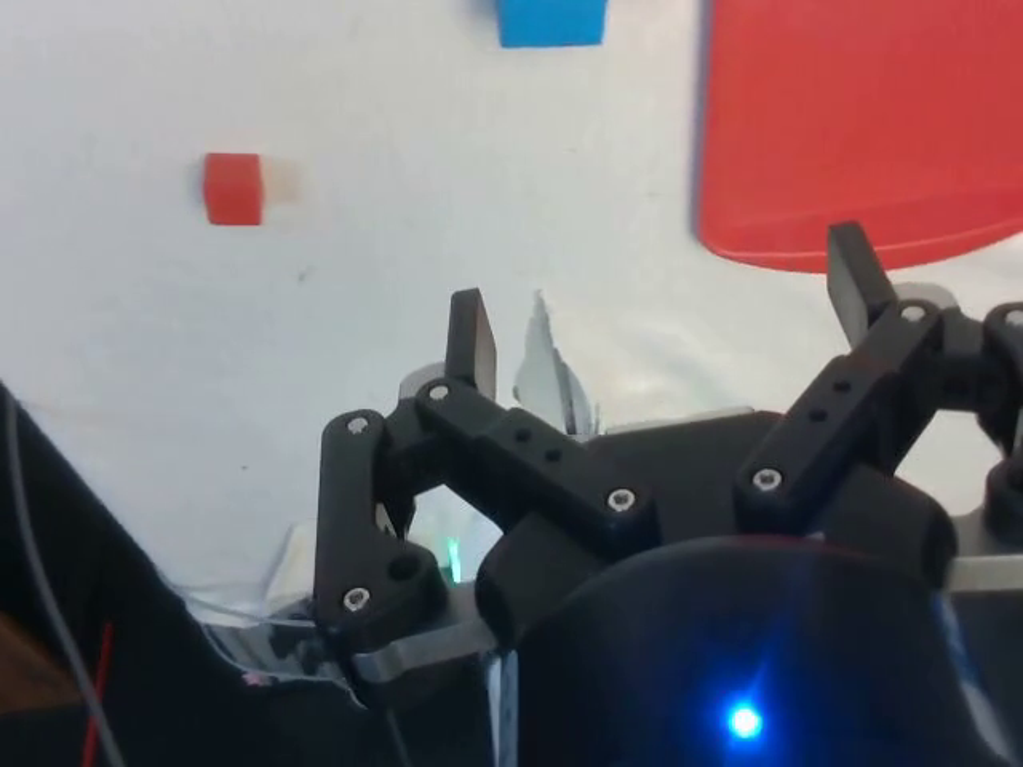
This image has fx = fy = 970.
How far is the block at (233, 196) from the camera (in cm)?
54.0
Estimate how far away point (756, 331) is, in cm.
71.5
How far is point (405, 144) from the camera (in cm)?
56.2
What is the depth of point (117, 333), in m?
0.652
